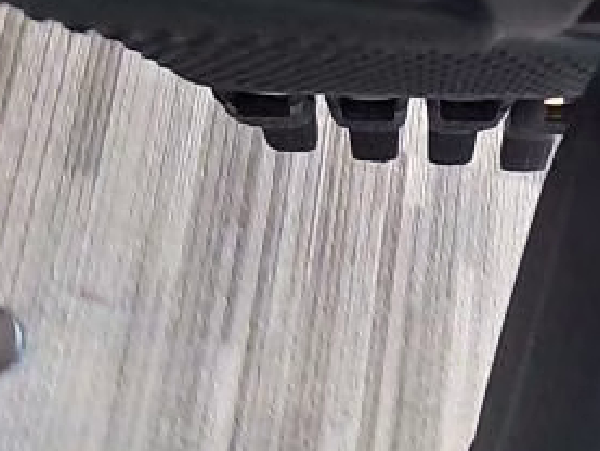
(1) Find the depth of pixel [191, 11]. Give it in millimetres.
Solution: 63 mm
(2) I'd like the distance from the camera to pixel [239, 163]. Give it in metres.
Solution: 0.618 m
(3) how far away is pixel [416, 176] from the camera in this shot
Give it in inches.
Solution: 24.8 in
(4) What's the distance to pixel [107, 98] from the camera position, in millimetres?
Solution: 619 mm
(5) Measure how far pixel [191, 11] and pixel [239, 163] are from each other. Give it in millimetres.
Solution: 557 mm
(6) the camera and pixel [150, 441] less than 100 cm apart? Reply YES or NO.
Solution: YES
